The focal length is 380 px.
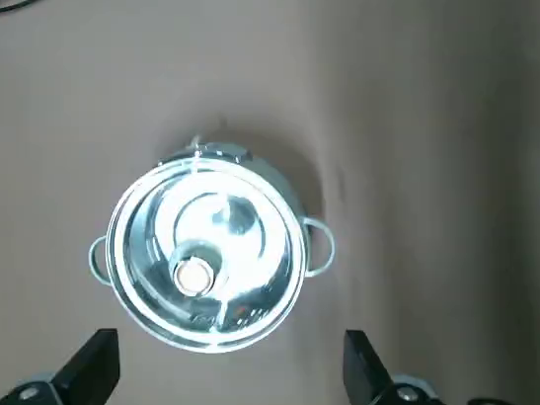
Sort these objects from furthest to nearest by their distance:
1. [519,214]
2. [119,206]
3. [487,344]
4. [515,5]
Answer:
[487,344], [519,214], [515,5], [119,206]

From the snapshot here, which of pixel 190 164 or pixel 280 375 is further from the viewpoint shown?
pixel 280 375

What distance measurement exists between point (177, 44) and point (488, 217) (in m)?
0.507

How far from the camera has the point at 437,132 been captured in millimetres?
543

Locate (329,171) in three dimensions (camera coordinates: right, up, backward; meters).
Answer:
(0.085, 0.045, -0.559)

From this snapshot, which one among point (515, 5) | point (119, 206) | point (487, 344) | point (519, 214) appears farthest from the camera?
point (487, 344)

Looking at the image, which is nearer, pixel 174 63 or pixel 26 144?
pixel 174 63

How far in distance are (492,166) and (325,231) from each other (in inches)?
9.83

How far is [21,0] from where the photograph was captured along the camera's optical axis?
1.742ft

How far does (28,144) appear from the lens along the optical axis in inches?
22.52

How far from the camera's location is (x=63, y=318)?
62.6 centimetres

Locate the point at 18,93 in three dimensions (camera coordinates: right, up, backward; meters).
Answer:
(-0.377, 0.164, -0.557)

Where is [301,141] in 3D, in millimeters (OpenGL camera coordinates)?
(44, 86, -552)

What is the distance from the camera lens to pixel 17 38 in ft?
1.773

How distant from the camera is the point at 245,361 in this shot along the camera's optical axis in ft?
2.033

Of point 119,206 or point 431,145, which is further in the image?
point 431,145

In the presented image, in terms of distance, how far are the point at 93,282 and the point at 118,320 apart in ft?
0.250

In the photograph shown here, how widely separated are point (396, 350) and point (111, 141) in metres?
0.546

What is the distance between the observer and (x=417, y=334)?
0.600 metres

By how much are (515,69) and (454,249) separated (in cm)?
25.7

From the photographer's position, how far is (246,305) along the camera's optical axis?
1.691 ft

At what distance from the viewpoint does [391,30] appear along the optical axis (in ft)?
1.704

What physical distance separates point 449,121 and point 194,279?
1.323 ft
